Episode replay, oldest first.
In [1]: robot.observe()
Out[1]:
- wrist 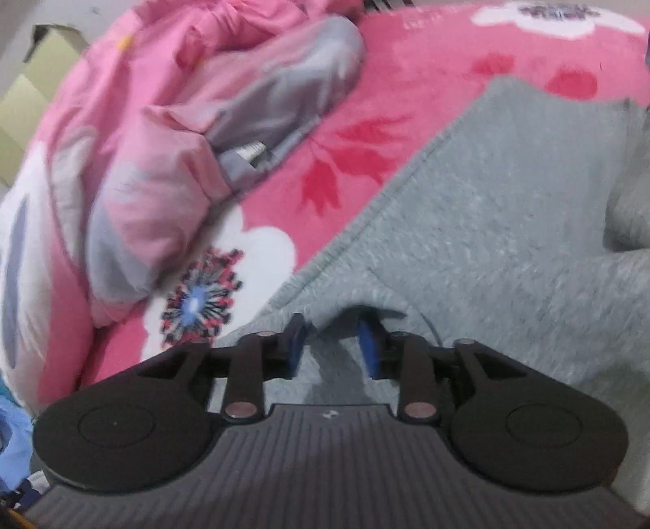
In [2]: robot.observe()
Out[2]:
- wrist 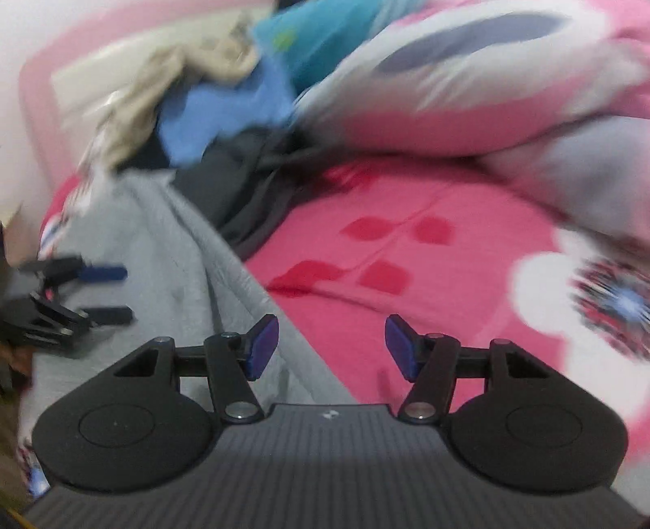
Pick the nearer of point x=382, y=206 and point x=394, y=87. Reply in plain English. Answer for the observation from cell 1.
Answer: That's point x=382, y=206.
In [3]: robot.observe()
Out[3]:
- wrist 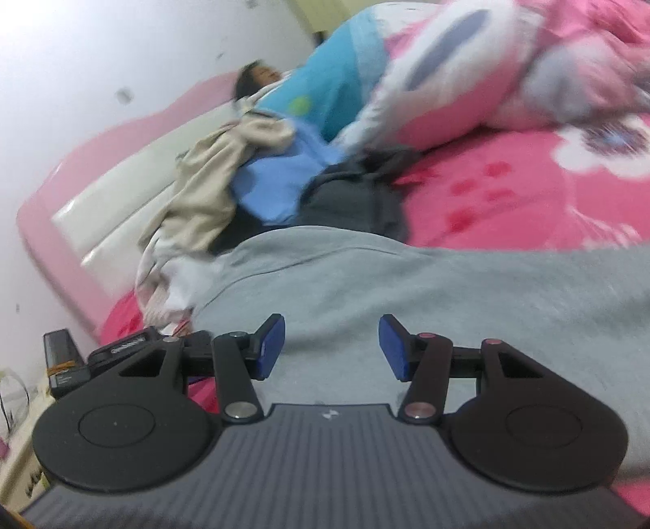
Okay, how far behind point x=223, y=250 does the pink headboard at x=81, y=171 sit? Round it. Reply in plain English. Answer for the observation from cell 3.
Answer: Around 31 cm deeper.
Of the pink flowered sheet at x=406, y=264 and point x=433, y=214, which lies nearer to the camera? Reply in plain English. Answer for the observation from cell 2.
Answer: Closer: the pink flowered sheet at x=406, y=264
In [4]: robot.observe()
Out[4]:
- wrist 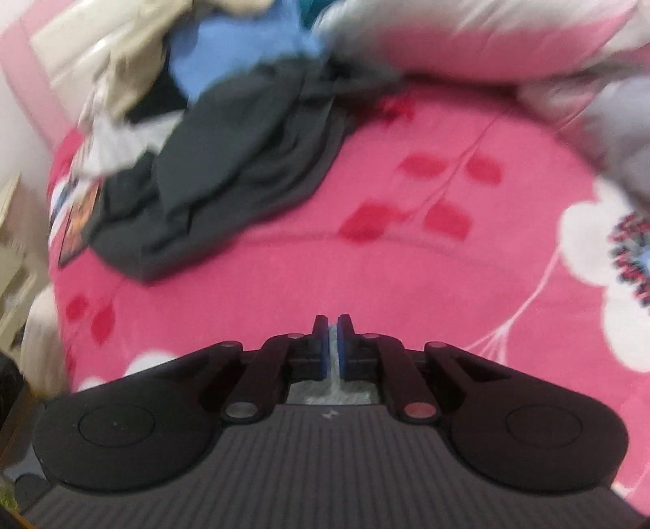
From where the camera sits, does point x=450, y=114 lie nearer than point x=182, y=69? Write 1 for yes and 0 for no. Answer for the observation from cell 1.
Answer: 1
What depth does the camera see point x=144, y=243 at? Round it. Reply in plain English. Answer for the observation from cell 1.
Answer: It's about 26 cm away.
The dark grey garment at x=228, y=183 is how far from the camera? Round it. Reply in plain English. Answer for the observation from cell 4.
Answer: Approximately 30 cm.
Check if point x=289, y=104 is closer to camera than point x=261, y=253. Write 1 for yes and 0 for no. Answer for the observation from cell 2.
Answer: 0
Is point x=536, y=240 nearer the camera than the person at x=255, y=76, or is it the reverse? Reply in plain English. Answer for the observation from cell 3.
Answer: I'd say point x=536, y=240.
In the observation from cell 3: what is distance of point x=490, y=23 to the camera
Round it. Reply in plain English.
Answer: Approximately 36 cm.
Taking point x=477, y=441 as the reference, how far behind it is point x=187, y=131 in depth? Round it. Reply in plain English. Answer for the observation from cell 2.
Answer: Approximately 40 cm.
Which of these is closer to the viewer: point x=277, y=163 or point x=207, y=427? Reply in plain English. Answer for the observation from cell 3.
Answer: Point x=207, y=427, by the look of it.
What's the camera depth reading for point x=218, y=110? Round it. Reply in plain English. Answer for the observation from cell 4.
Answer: Close to 31 cm.
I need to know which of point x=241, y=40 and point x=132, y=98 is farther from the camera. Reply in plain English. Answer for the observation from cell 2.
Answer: That would be point x=241, y=40.
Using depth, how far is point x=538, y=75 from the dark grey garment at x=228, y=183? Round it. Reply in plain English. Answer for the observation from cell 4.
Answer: 39 cm
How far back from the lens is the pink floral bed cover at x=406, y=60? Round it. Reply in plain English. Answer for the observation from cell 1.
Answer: Its depth is about 34 cm.
